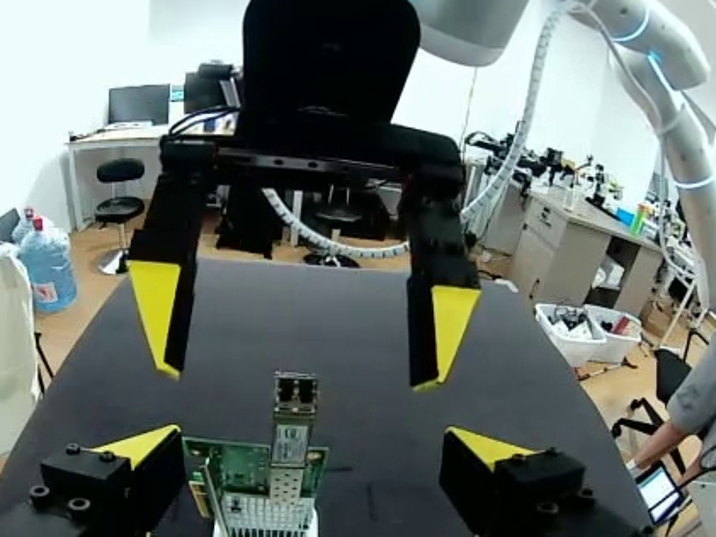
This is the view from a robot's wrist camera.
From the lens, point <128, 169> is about 176 cm away.
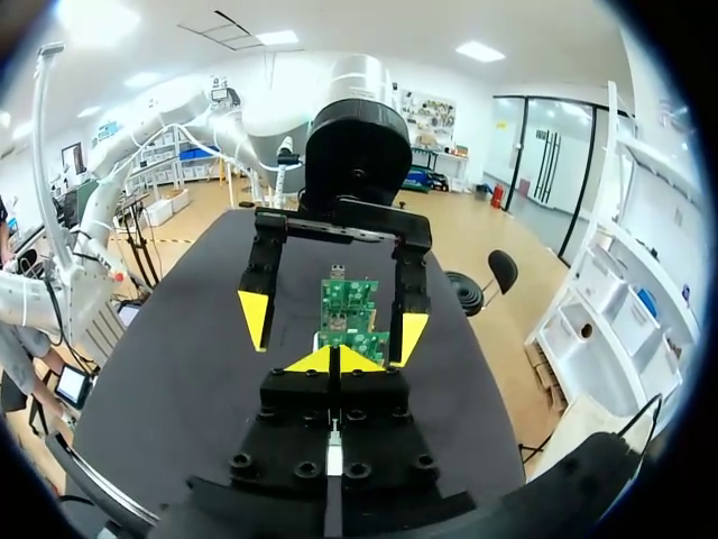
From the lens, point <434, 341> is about 37 cm away.
